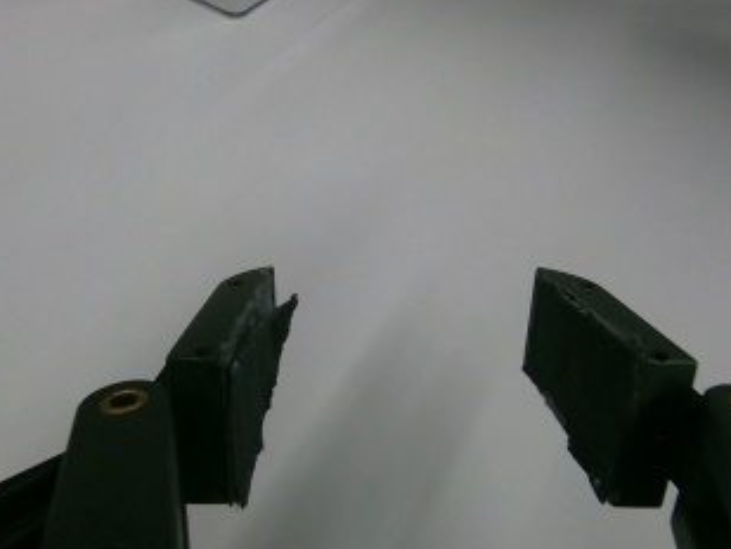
Of the pair the point at (x=374, y=464) and the point at (x=441, y=124), the one farther out is the point at (x=441, y=124).
The z-distance from the camera to the point at (x=677, y=91) is 28.4 centimeters.
Measured from the camera, the point at (x=261, y=95) is 25.5 centimeters away.
The depth of the point at (x=320, y=62) is 27.2 centimeters.
As far as I can tell, the point at (x=514, y=131) is 25.5 centimeters from the camera.
From the lens, the point at (x=261, y=67) is about 26.6 centimeters away.
